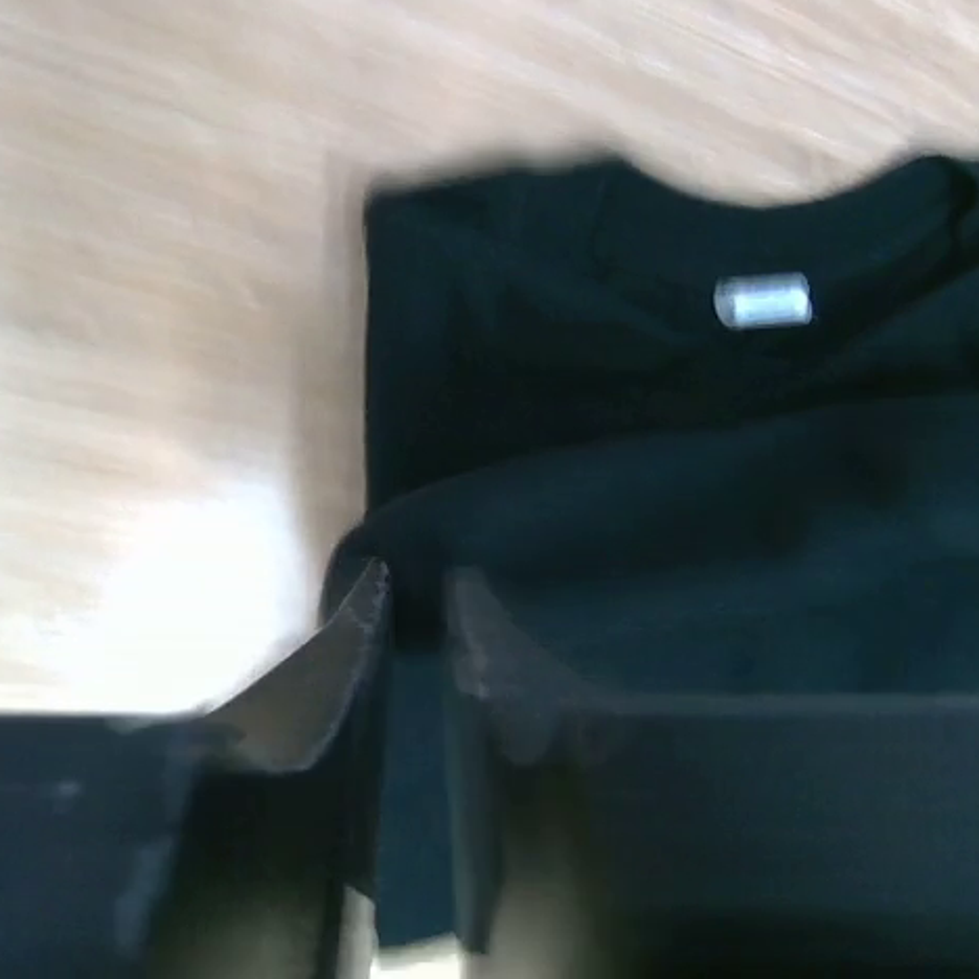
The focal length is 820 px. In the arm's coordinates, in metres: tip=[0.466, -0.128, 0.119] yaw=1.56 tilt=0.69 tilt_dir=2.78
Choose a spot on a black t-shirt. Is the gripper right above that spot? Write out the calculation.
Black t-shirt: pixel (846, 498)
Going straight down, the gripper lands at: (333, 466)
Error right in the picture: about 0.165 m
Error up in the picture: about -0.016 m
Picture right, in the arm's axes = (cos(yaw), sin(yaw)) = (cos(1.56), sin(1.56)) = (0.011, 1.000)
Picture up, in the arm's axes = (-sin(yaw), cos(yaw)) = (-1.000, 0.011)
Move = error right * picture right + error up * picture up = 0.165 * (0.011, 1.000) + (-0.016) * (-1.000, 0.011) = (0.018, 0.165) m
Goal = tip + move = (0.466, -0.128) + (0.018, 0.165) = (0.484, 0.037) m
Distance to move = sqrt(0.018^2 + 0.165^2) = 0.166 m
Lined up (within 0.02 m)? 0.166 >= 0.02, so no
